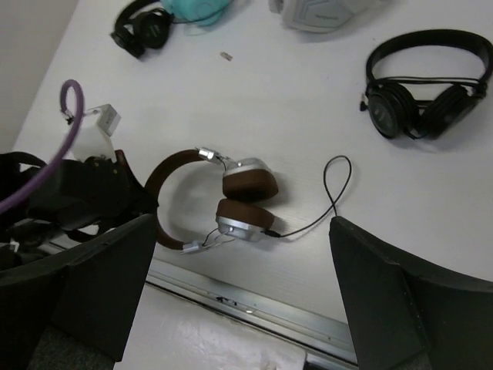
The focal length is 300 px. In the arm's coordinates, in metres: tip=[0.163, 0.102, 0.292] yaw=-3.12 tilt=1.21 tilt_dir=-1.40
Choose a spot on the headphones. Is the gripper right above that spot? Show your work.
Headphones: at (396, 113)
Spot straight below the gripper: (332, 257)
Error right in the picture ≈ 0.097 m
Error up in the picture ≈ 0.160 m
Picture right, in the arm's axes = (cos(yaw), sin(yaw)) = (cos(-3.12), sin(-3.12)) = (-1.000, -0.022)
Picture up, in the arm's axes = (-sin(yaw), cos(yaw)) = (0.022, -1.000)
Move = error right × picture right + error up × picture up = 0.097 × (-1.000, -0.022) + 0.160 × (0.022, -1.000) = (-0.093, -0.162) m
Goal = tip + move = (0.163, 0.102) + (-0.093, -0.162) = (0.070, -0.060) m
Length of the move = √((-0.093)² + (-0.162)²) = 0.187 m
Lined up (within 0.02 m)? 0.187 ≥ 0.02, so no
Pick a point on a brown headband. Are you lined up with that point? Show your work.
Brown headband: at (186, 157)
Spot straight below the gripper: (332, 257)
Error right in the picture ≈ -0.194 m
Error up in the picture ≈ 0.147 m
Picture right, in the arm's axes = (cos(yaw), sin(yaw)) = (cos(-3.12), sin(-3.12)) = (-1.000, -0.022)
Picture up, in the arm's axes = (-sin(yaw), cos(yaw)) = (0.022, -1.000)
Move = error right × picture right + error up × picture up = -0.194 × (-1.000, -0.022) + 0.147 × (0.022, -1.000) = (0.197, -0.143) m
Goal = tip + move = (0.163, 0.102) + (0.197, -0.143) = (0.360, -0.041) m
Length of the move = √(0.197² + (-0.143)²) = 0.243 m
Lined up (within 0.02 m)? 0.243 ≥ 0.02, so no
